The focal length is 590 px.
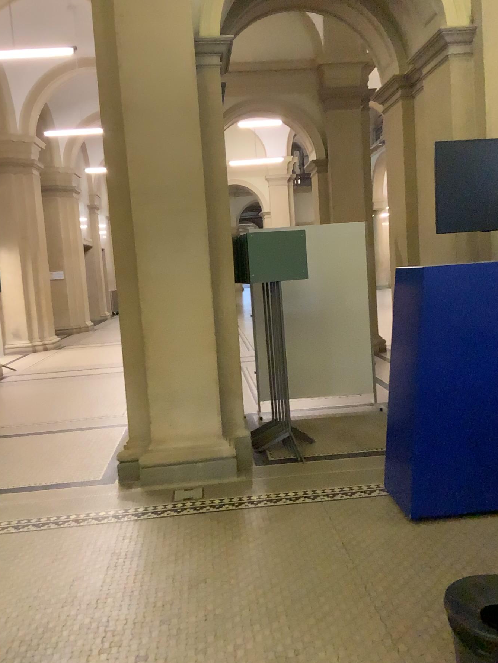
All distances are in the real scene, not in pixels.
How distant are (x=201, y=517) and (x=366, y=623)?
4.67 feet

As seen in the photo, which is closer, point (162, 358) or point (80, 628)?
point (80, 628)

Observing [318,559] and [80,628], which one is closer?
[80,628]

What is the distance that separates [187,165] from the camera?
4.23 m

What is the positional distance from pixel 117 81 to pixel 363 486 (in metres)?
3.26

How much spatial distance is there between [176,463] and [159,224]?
5.78ft

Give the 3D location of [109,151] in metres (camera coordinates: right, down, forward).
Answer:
(-1.00, -1.29, 4.23)

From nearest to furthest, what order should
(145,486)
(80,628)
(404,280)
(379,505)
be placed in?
1. (80,628)
2. (404,280)
3. (379,505)
4. (145,486)

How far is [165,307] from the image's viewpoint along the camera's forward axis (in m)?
4.32

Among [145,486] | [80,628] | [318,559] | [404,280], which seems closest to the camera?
[80,628]

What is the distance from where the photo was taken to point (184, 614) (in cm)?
266

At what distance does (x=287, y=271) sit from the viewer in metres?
4.78

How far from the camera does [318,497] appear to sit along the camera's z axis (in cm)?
387

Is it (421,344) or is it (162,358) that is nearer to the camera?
(421,344)

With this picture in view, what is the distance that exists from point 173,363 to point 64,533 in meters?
1.36

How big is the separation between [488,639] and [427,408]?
1.67 metres

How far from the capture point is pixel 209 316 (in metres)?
4.45

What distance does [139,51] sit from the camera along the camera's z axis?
4.12 m

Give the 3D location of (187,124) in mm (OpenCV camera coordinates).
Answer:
(-439, -1476, 4189)

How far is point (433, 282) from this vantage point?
3.30 metres

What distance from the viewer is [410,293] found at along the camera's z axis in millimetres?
3311

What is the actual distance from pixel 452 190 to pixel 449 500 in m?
1.81

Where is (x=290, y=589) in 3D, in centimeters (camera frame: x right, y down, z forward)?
(19, 121, 280)
